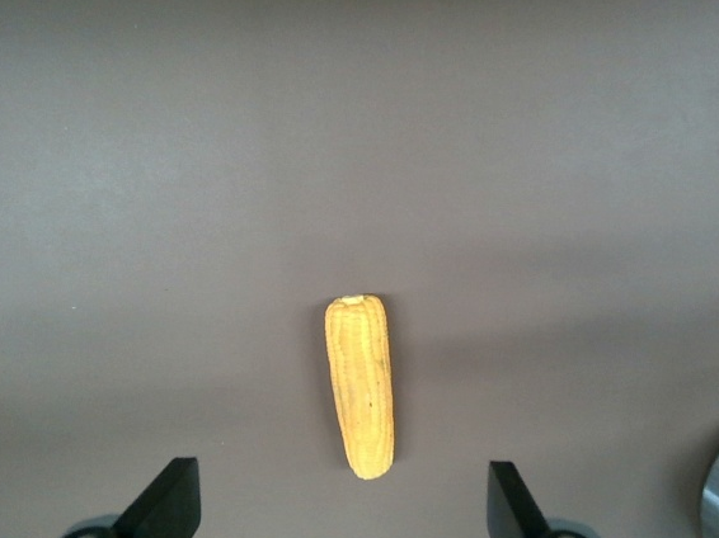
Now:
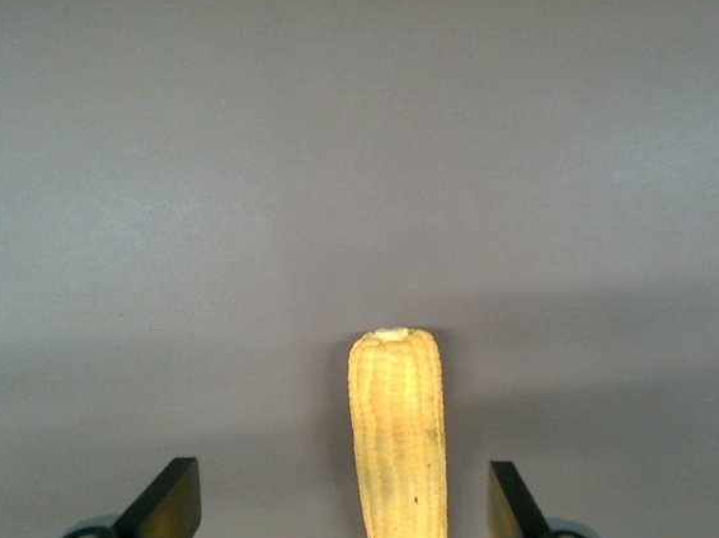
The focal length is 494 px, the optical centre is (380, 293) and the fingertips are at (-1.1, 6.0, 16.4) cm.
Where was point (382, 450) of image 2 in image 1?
[348, 373]
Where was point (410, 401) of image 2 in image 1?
[365, 342]
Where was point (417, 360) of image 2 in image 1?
[369, 316]
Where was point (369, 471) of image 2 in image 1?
[340, 387]
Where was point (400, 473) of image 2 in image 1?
[360, 388]
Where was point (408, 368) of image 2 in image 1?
[363, 321]
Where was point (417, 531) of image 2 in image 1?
[372, 424]
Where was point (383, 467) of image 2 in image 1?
[349, 384]
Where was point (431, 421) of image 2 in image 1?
[379, 355]
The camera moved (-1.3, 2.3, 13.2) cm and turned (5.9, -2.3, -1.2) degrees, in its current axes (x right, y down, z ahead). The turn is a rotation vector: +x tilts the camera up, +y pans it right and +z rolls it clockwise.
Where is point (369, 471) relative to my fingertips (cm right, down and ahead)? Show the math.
Same point in image 1: (340, 387)
Lens distortion: small
Corrected for the turn = (340, 387) rotated by (-5.9, 2.3, 1.2) degrees = (357, 440)
Disparity in y = 440 − 471 = -31 px
Pixels from centre = 440 − 293 = 147 px
Depth = (focal length × move down − pixels from centre × move ahead) / disparity = (494 × 2.3 − 147 × 13.2) / (-31) = (1136.2 − 1940.4) / (-31) = -804.2 / (-31) = 25.9 cm
Right of the camera = (x − centre x) × depth / focal length = (369 − 380) × 25.9 / 494 = -0.6 cm
Down from the camera = (y − centre y) × depth / focal length = (471 − 293) × 25.9 / 494 = 9.3 cm
From the fingertips = (right, down, depth) − fingertips = (-0.6, 9.3, 25.9) − (-1.1, 6.0, 16.4) = (0.5, 3.3, 9.5) cm
Would the fingertips close on that exact spot? no
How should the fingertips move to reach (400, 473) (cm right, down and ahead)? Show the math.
Same point in image 1: (360, 388)
Lens distortion: small, but the parallax is too slight for a reliable depth
Depth by eye ≈ 24.6 cm
Right of the camera = (x − centre x) × depth / focal length = (400 − 380) × 24.6 / 494 = 1.0 cm
Down from the camera = (y − centre y) × depth / focal length = (473 − 293) × 24.6 / 494 = 9.0 cm
From the fingertips = (right, down, depth) − fingertips = (1.0, 9.0, 24.6) − (-1.1, 6.0, 16.4) = (2.1, 3.0, 8.2) cm
Would the fingertips close on that exact spot? no
